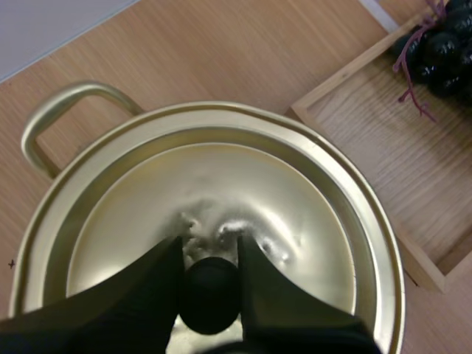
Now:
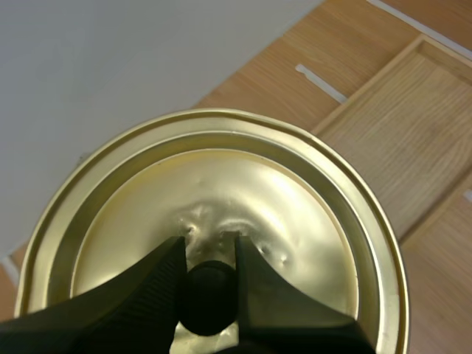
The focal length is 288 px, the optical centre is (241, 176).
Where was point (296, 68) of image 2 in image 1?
out of view
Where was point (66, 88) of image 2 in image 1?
out of view
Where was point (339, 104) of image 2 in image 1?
[385, 30]
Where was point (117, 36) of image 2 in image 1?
out of view
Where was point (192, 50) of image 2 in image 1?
out of view
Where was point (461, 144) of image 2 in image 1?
out of view
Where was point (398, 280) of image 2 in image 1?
moved
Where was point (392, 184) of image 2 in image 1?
[449, 162]
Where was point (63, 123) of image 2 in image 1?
out of view
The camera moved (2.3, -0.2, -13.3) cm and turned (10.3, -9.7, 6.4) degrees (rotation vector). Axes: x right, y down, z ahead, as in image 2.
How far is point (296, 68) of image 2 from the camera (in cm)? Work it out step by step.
Same point in image 1: out of view, so can't triangulate
Depth ≈ 39.6 cm
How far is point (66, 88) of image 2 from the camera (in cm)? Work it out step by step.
Same point in image 1: out of view, so can't triangulate
Depth ≈ 43.1 cm
